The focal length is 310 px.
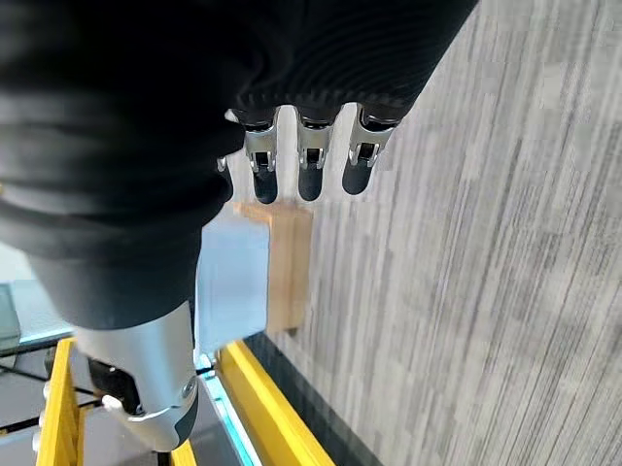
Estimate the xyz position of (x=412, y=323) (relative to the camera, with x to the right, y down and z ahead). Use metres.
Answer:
(0.256, 0.168, 0.677)

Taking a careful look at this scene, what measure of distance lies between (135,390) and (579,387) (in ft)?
1.983

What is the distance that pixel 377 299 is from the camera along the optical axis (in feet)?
2.472

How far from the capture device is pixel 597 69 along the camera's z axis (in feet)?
1.239

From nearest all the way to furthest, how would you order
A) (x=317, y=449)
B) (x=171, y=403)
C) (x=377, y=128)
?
(x=171, y=403)
(x=377, y=128)
(x=317, y=449)

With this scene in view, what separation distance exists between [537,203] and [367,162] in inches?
17.41

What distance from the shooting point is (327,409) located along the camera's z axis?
101.4 centimetres

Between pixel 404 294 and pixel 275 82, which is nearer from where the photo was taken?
pixel 275 82

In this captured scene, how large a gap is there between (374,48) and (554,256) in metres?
0.526

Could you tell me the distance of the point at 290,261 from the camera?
37.06 inches

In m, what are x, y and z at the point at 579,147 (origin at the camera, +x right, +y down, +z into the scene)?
(0.377, -0.134, 0.406)

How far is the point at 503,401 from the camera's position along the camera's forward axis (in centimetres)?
53.8

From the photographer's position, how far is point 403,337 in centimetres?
70.2

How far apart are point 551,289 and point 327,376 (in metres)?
0.693

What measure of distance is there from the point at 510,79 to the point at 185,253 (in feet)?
1.905

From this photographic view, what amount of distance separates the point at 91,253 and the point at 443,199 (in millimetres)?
614

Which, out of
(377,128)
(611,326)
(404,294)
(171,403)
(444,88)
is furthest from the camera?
(404,294)

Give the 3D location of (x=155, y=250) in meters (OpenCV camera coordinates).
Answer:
(-0.028, 0.001, 0.061)

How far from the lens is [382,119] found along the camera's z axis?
0.117m

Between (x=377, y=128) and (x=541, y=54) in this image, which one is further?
(x=541, y=54)

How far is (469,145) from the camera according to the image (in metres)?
0.521

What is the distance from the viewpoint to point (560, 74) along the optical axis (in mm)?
410

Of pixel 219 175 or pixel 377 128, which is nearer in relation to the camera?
pixel 219 175
